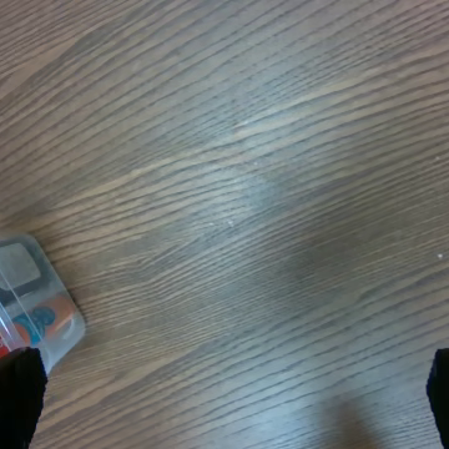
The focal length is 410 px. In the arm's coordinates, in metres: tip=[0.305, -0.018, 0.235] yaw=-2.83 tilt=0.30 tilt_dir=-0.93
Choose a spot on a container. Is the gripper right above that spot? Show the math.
Container: pixel (0, 266)
Going straight down, the gripper lands at: (263, 223)
Offset right in the image ≈ -0.196 m
Offset up in the image ≈ -0.027 m
Image right, in the arm's axes = (cos(yaw), sin(yaw)) = (cos(-2.83), sin(-2.83)) = (-0.952, -0.307)
Image up, in the arm's axes = (-sin(yaw), cos(yaw)) = (0.307, -0.952)
Move = offset right × image right + offset up × image up = -0.196 × (-0.952, -0.307) + (-0.027) × (0.307, -0.952) = (0.178, 0.086) m
Goal = tip + move = (0.305, -0.018) + (0.178, 0.086) = (0.483, 0.068) m
Length of the move = √(0.178² + 0.086²) = 0.198 m
Lined up (within 0.02 m)? 0.198 ≥ 0.02, so no
